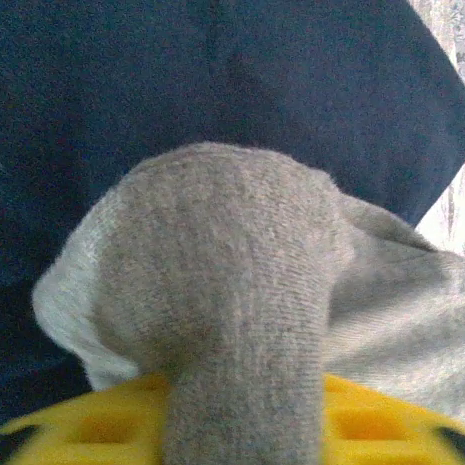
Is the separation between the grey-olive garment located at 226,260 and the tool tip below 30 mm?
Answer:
no
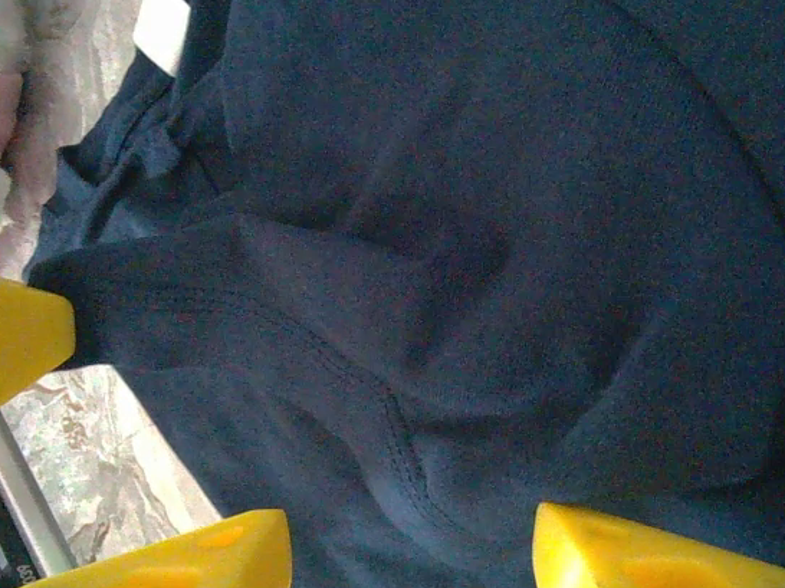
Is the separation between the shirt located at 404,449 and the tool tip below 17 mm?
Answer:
no
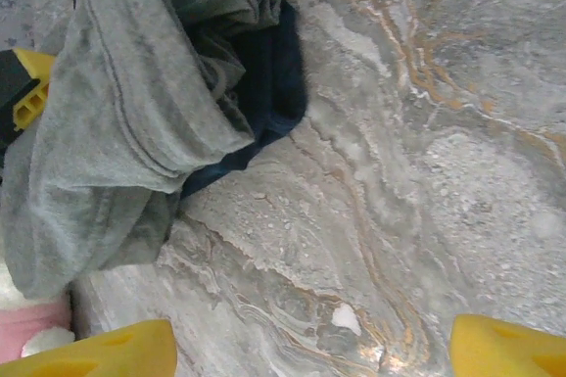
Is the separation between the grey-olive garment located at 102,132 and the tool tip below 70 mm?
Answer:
no
